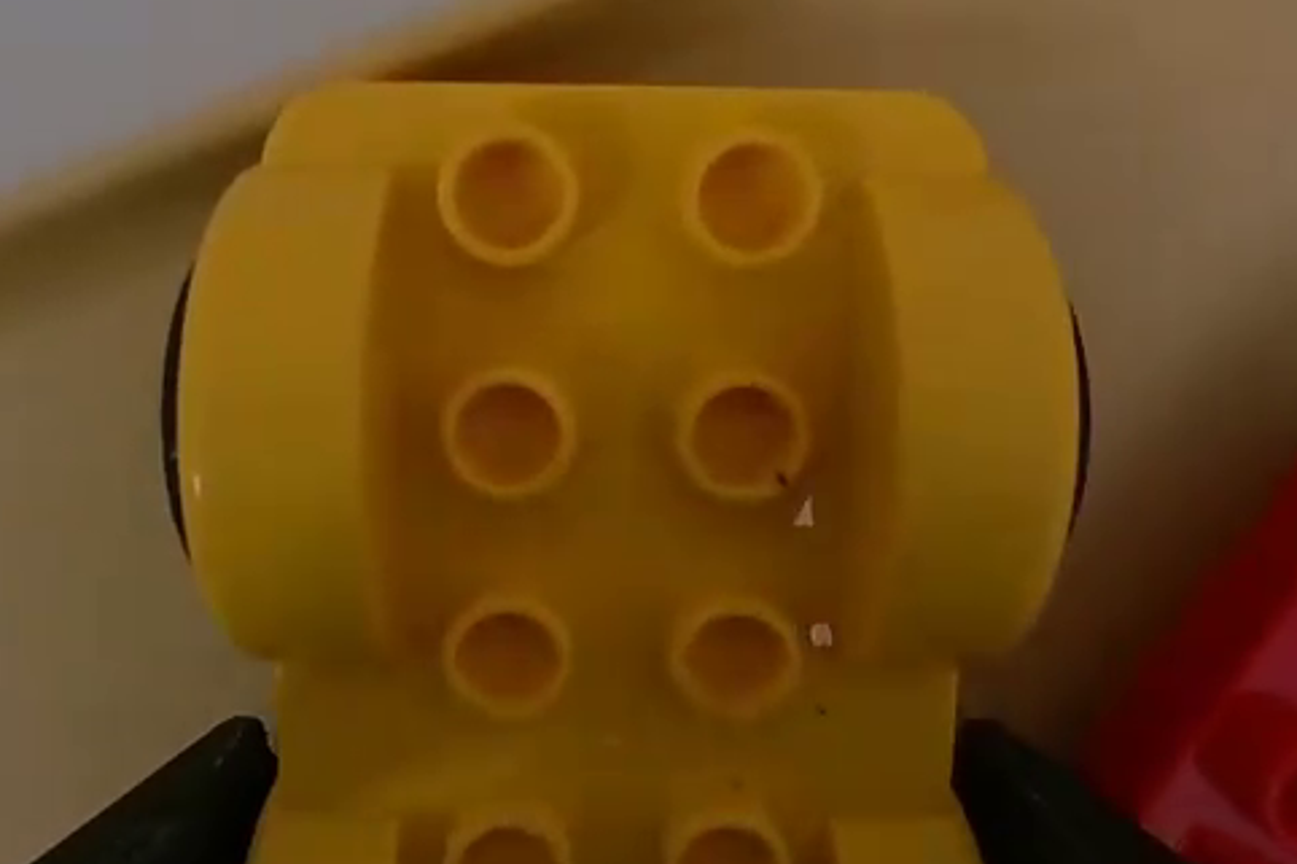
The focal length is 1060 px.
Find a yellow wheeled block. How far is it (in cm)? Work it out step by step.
Location: (620, 442)
Opposite edges: (189, 558), (1058, 558)
Span in the image = 1058 - 189 = 869 px
Physical span ≈ 5.7 cm
Depth = focal length * physical span / span in the image = 1060 * 5.7 / 869 = 7.0 cm
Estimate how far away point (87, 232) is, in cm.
9.4
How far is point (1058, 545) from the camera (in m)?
0.07
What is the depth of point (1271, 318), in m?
0.10
